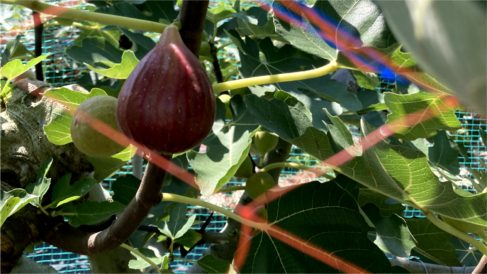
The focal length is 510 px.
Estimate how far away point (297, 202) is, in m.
0.38
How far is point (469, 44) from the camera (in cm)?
11.6
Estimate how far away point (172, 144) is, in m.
0.21
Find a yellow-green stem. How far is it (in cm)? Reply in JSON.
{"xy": [275, 78], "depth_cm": 32.3}
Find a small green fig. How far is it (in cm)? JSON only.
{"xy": [91, 134], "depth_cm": 27.6}
